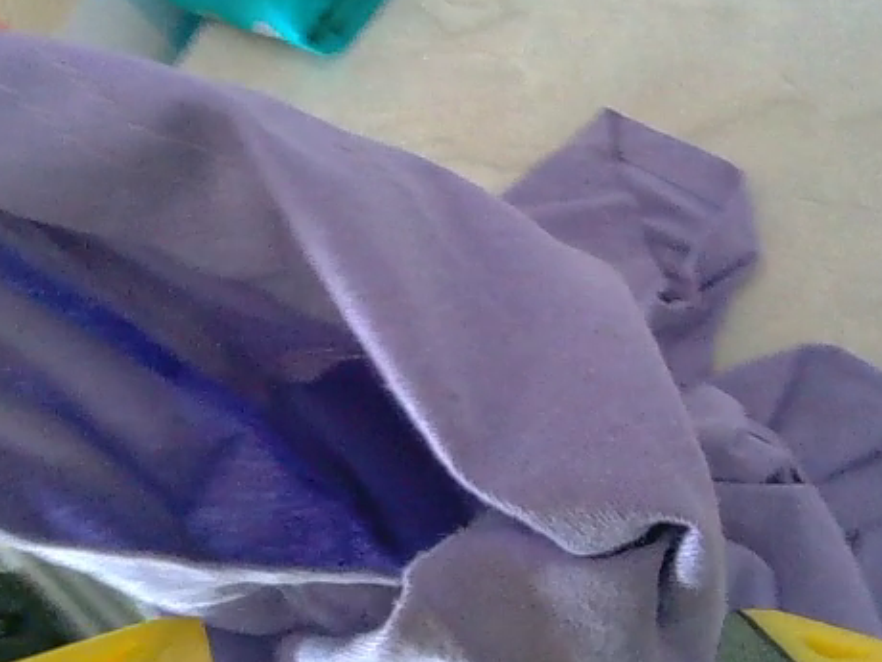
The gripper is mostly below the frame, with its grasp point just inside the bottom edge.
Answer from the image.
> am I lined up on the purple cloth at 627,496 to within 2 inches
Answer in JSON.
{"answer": true}
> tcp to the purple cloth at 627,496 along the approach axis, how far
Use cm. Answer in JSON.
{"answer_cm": 0.6}
